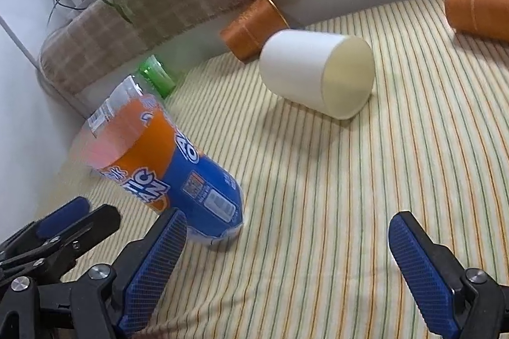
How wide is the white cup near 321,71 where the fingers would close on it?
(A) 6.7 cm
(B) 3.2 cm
(A) 6.7 cm
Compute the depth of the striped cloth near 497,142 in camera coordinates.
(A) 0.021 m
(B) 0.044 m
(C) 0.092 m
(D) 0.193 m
(D) 0.193 m
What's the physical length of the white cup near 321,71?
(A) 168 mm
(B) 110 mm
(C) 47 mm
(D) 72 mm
(B) 110 mm
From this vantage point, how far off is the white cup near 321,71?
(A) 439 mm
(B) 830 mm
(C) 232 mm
(C) 232 mm
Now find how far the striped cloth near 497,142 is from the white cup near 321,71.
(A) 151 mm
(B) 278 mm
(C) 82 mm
(A) 151 mm
